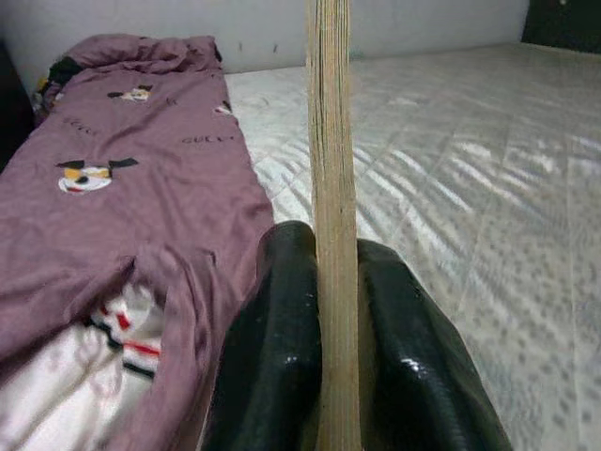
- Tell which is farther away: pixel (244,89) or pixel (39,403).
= pixel (244,89)
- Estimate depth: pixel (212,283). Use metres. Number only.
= 0.275
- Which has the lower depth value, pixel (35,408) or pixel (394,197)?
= pixel (35,408)
